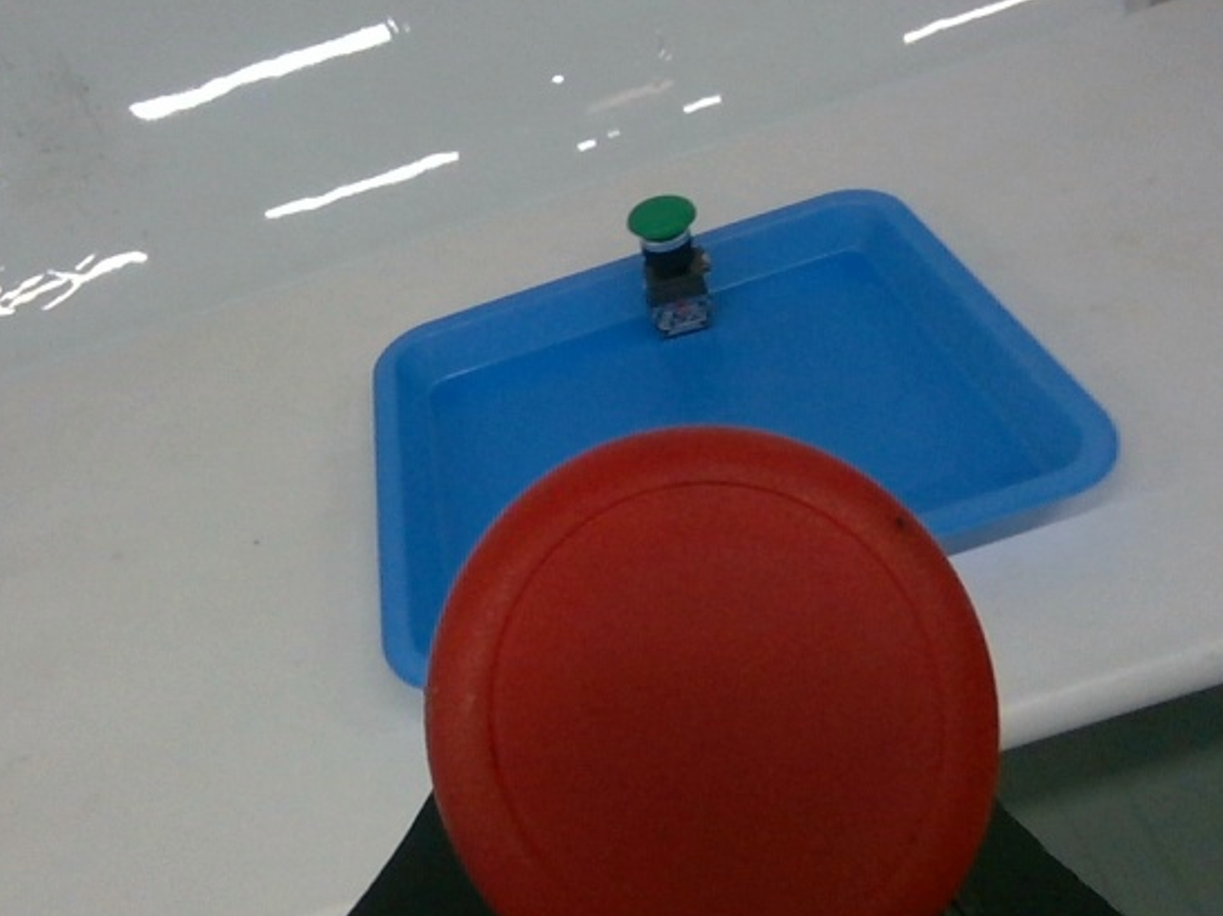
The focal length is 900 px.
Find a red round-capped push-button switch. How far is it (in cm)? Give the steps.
Location: (713, 692)
Edge pixels: (426, 699), (996, 699)
Apparent size = 996 − 426 = 570 px
Real size ≈ 3.9 cm
Distance = focal length × real size ÷ apparent size = 900 × 3.9 ÷ 570 = 6.2 cm
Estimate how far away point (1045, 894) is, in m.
0.065
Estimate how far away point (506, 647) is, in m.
0.061
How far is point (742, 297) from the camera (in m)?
0.536
